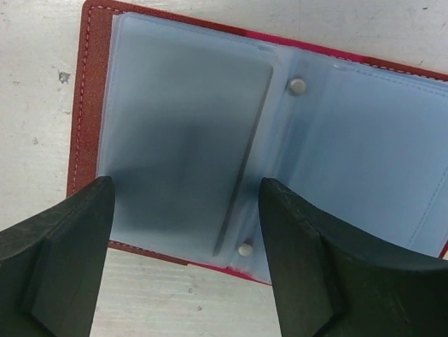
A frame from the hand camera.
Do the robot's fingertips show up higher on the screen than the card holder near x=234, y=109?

No.

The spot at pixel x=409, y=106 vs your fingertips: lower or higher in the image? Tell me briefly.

In the image, the spot at pixel x=409, y=106 appears higher than the fingertips.

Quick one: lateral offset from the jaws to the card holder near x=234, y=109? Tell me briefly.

It comes to 0.019 m right.

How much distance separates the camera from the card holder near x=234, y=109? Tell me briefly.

0.139 m.

